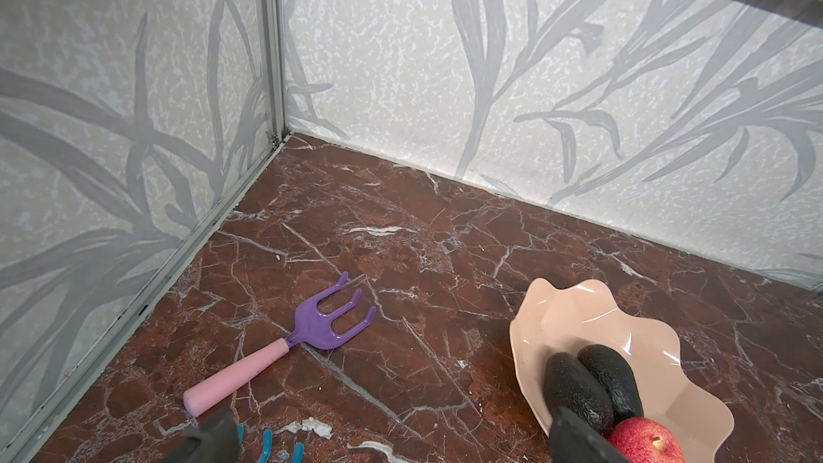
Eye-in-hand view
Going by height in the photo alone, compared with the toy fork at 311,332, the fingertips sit lower.
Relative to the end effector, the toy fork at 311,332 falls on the left.
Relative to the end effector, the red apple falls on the right.
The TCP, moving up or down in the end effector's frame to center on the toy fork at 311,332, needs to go 16.2 cm down.
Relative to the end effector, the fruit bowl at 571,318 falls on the right.
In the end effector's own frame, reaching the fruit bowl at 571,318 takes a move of 25.1 cm right, 18.9 cm down and 28.4 cm forward.
